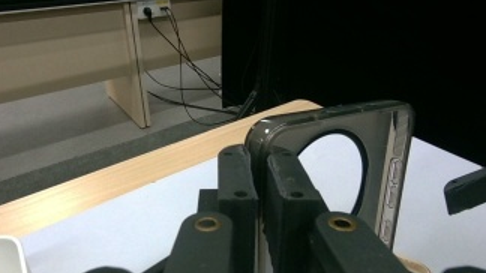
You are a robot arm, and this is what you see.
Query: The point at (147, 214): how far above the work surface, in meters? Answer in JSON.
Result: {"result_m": 0.000}
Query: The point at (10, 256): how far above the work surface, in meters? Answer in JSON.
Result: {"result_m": 0.082}
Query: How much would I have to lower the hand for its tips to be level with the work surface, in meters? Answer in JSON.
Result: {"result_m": 0.211}
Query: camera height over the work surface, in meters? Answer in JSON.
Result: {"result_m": 0.280}
